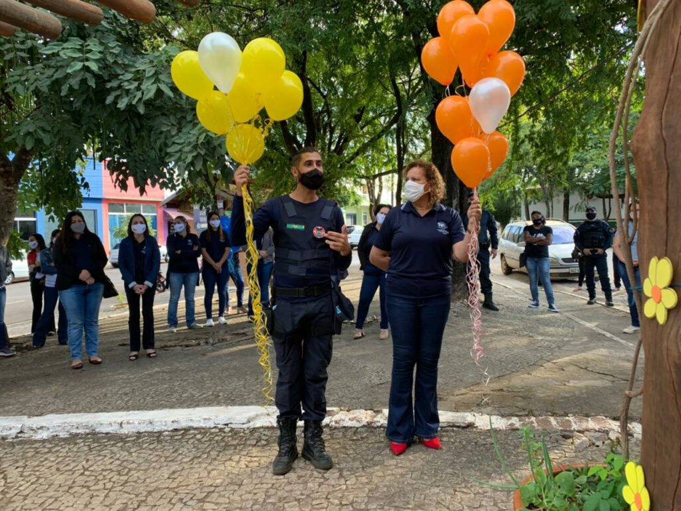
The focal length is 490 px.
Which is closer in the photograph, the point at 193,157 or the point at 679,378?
the point at 679,378

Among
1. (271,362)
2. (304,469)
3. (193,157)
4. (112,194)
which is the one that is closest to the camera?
(304,469)

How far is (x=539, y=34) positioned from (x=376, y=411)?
558 centimetres

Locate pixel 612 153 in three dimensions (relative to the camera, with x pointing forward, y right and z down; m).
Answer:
(1.71, 0.96, -0.36)

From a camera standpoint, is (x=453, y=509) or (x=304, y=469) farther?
(x=304, y=469)

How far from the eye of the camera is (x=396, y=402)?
3.40m

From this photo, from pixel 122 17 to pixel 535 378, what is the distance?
5864 millimetres

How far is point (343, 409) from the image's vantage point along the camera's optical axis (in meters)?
4.11

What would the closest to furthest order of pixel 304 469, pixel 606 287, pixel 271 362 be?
pixel 304 469
pixel 271 362
pixel 606 287

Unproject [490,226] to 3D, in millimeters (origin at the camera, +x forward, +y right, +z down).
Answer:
(9111, 2813, -543)

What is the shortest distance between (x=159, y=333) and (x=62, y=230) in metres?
2.76

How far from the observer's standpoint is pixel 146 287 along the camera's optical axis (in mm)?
6159

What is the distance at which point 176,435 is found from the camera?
3.73 metres

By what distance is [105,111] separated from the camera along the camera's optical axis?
4663 millimetres

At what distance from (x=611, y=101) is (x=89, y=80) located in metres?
8.18

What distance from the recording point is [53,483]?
3122mm

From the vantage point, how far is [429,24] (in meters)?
6.93

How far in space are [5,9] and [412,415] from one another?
139 inches

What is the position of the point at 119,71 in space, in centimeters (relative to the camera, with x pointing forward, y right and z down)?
(464, -211, -175)

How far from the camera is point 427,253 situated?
3.30 metres

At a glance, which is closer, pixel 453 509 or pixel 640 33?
pixel 640 33

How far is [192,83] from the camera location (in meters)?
3.57

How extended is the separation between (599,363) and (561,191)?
31.5m
